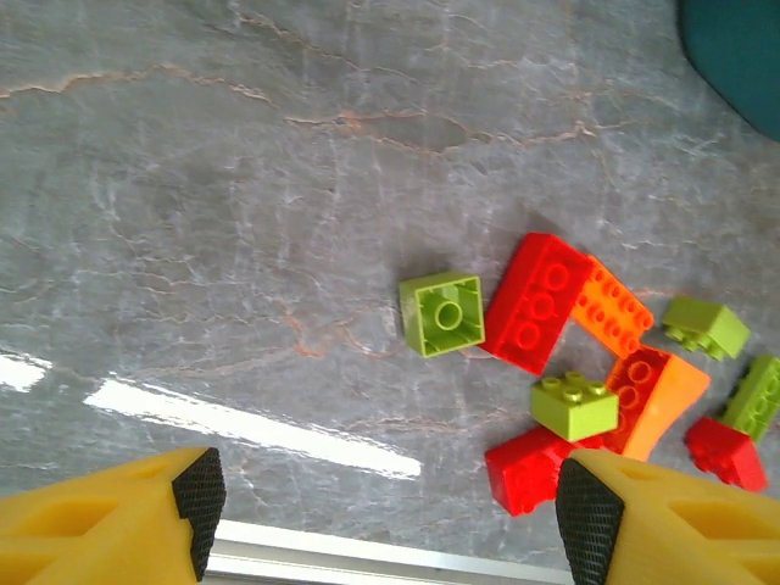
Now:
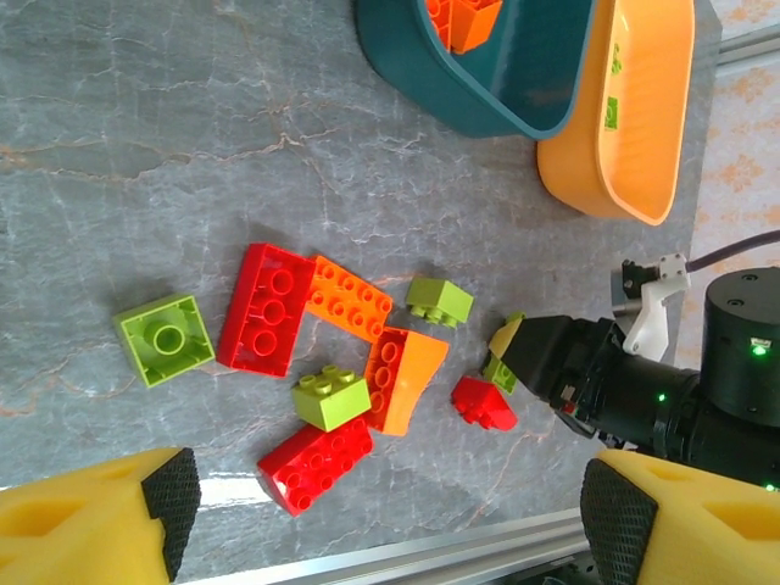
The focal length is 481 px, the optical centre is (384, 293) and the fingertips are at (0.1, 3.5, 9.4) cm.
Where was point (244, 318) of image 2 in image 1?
[515, 307]
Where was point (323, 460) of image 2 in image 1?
[553, 468]
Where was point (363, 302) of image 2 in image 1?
[624, 313]
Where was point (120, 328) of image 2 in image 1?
[410, 295]
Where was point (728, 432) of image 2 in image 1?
out of view
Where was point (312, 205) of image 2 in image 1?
[591, 201]
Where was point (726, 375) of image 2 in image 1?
out of view
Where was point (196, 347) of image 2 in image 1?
[464, 327]
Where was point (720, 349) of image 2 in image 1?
out of view
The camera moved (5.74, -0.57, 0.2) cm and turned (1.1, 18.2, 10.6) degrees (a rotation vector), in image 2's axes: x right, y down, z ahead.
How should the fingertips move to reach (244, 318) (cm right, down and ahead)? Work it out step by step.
Match in image 1: (515, 307)
Lens distortion: small
Without the rotation = (515, 307) rotated by (-1.1, -18.2, -10.6) degrees = (361, 306)
Disparity in x = 361 − 244 = 117 px
Pixels from centre = 361 − 384 = -23 px
Depth = (focal length × move right − pixels from centre × move ahead) ÷ disparity = (481 × 5.74 − (-23) × 0.2) ÷ 117 = (2760.94 − (-4.6)) ÷ 117 = 2765.54 ÷ 117 = 23.6 cm
Right of the camera = (x − centre x) × depth ÷ focal length = (244 − 384) × 23.6 ÷ 481 = -6.9 cm
Down from the camera = (y − centre y) × depth ÷ focal length = (318 − 293) × 23.6 ÷ 481 = 1.2 cm
From the fingertips = (right, down, depth) − fingertips = (-6.9, 1.2, 23.6) − (0.1, 3.5, 9.4) = (-7.0, -2.3, 14.2) cm
Would closing now pinch that exact spot? no
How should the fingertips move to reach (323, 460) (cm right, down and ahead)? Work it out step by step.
Match in image 1: (553, 468)
Lens distortion: small
Without the rotation = (553, 468) rotated by (-1.1, -18.2, -10.6) degrees = (423, 448)
Disparity in x = 423 − 323 = 100 px
Pixels from centre = 423 − 384 = 39 px
Depth = (focal length × move right − pixels from centre × move ahead) ÷ disparity = (481 × 5.74 − 39 × 0.2) ÷ 100 = (2760.94 − 7.8) ÷ 100 = 2753.14 ÷ 100 = 27.5 cm
Right of the camera = (x − centre x) × depth ÷ focal length = (323 − 384) × 27.5 ÷ 481 = -3.5 cm
Down from the camera = (y − centre y) × depth ÷ focal length = (460 − 293) × 27.5 ÷ 481 = 9.5 cm
From the fingertips = (right, down, depth) − fingertips = (-3.5, 9.5, 27.5) − (0.1, 3.5, 9.4) = (-3.6, 6.0, 18.1) cm
Would closing now pinch that exact spot? no
